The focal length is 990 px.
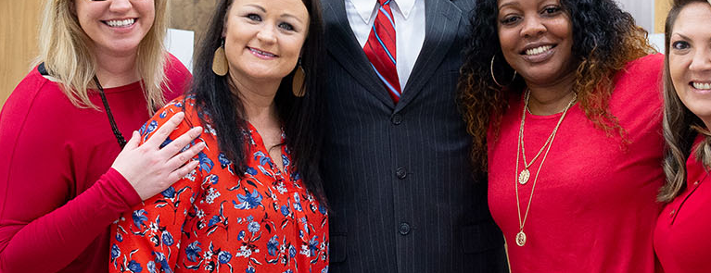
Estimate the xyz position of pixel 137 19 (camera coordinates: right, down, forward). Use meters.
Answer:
(-0.48, -0.26, 2.21)

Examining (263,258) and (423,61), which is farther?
(423,61)

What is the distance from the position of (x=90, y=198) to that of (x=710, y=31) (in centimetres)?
127

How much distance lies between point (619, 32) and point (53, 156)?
127 centimetres

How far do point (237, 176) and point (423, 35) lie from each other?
2.42 feet

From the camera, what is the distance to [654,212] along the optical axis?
7.02ft

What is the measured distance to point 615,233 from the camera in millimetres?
2124

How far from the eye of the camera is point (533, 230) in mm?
2175

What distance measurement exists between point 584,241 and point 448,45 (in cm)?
61

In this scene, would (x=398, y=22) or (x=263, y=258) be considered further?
(x=398, y=22)

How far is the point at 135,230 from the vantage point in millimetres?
1933

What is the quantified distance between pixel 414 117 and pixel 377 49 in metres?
0.20

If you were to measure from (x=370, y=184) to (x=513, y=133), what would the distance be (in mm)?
354

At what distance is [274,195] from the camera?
79.0 inches

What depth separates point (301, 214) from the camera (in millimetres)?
2045

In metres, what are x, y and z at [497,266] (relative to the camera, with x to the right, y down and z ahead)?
(0.35, 0.32, 2.47)

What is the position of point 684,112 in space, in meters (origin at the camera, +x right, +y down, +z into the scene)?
(0.71, -0.05, 2.10)

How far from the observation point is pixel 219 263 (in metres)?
1.94

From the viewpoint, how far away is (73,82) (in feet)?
7.06

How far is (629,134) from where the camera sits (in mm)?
2143
